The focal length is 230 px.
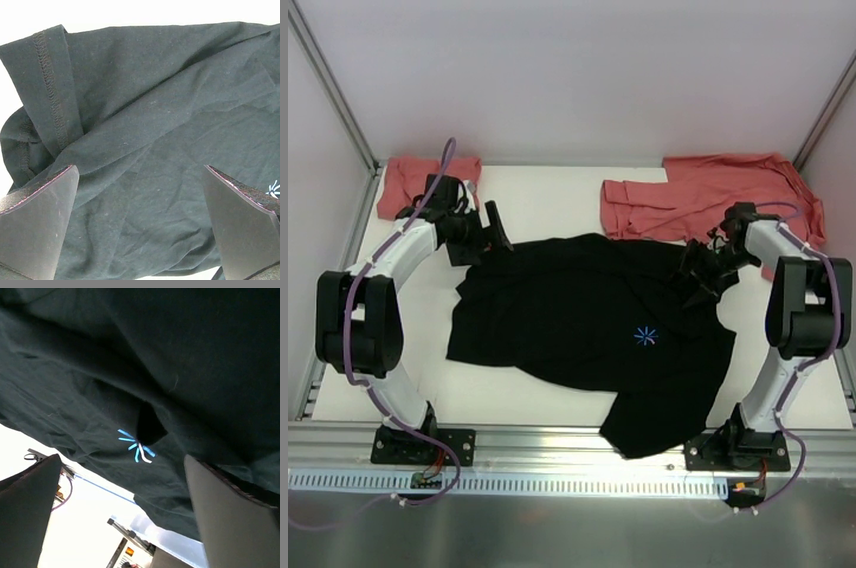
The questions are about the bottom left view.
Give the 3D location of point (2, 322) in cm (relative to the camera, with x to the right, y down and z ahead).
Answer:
(-9.3, -7.2, 15.2)

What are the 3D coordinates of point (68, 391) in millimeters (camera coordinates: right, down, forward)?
(-78, -40, 248)

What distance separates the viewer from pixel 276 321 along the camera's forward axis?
7.9 cm

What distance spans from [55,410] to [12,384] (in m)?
0.080

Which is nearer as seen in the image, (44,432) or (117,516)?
(44,432)

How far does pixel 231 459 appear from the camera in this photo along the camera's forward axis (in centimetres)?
13.0

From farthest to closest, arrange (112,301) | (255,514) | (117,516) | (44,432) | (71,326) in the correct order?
(117,516) > (44,432) > (71,326) > (112,301) > (255,514)

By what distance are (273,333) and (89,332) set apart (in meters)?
0.093

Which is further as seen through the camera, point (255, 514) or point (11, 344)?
point (11, 344)

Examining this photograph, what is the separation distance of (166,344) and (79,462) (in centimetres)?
36.1

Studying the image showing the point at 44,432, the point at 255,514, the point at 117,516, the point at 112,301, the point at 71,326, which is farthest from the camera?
the point at 117,516

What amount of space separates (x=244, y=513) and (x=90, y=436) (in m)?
0.248

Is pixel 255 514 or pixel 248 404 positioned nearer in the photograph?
pixel 255 514

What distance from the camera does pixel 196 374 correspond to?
10.8cm

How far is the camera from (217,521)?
0.101 m

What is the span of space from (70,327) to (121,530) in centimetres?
100.4

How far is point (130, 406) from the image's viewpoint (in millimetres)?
136

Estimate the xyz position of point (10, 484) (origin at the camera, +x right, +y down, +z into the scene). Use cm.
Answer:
(-5.2, 2.3, 9.0)

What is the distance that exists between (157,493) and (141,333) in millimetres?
250

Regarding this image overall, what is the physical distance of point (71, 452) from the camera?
39.0 cm

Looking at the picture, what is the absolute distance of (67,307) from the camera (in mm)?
130

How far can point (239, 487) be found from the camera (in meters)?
0.092

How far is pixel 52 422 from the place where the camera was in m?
0.357
